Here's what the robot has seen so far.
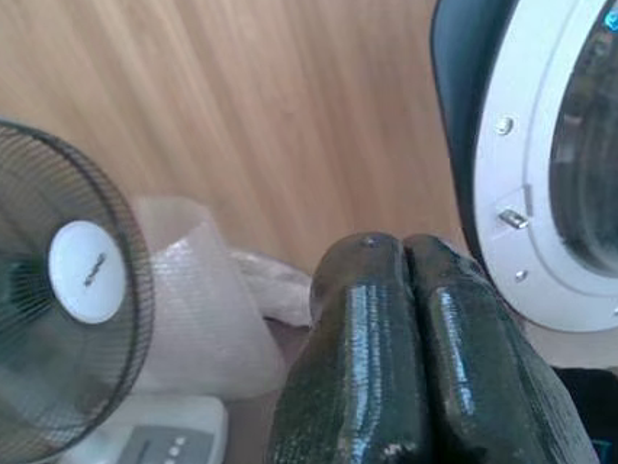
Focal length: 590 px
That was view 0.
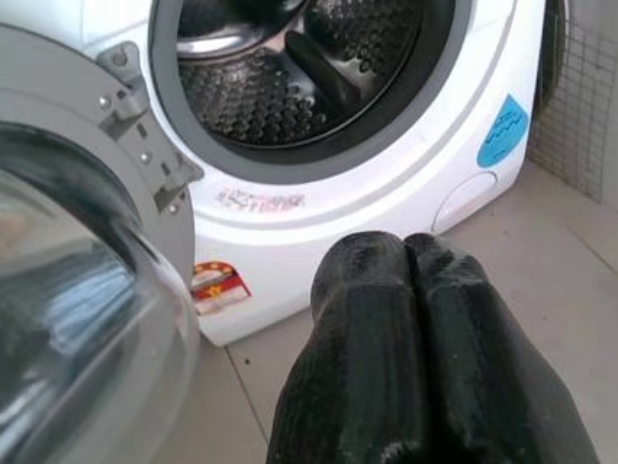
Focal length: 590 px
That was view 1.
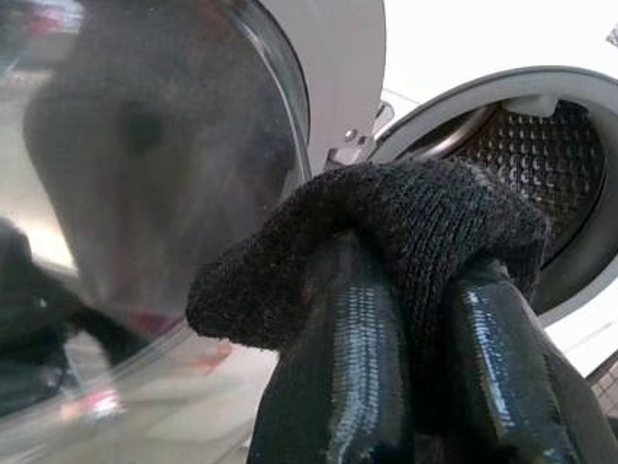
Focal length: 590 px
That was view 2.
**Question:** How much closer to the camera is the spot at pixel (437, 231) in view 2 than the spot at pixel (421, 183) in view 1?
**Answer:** 69.4 centimetres

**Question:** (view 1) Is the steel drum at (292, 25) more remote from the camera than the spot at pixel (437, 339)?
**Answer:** Yes

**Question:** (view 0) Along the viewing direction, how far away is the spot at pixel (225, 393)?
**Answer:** Approximately 91.4 centimetres

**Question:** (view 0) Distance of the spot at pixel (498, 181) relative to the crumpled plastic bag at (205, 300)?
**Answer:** Approximately 52.9 centimetres

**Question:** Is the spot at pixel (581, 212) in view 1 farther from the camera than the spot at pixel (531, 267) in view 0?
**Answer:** Yes

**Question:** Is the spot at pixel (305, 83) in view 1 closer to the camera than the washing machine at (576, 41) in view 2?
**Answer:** No

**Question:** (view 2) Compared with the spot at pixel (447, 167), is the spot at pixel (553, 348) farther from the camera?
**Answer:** No

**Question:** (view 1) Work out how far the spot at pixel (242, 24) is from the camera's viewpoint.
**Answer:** Approximately 95.1 centimetres

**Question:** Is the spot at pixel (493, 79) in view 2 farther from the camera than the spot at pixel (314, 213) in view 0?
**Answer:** No

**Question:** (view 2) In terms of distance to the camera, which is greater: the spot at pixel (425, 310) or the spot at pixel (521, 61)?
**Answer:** The spot at pixel (521, 61)

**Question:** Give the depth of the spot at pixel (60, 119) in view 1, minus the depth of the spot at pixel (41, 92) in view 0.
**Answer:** -42.9 centimetres

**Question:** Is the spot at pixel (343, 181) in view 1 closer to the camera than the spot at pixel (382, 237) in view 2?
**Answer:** No

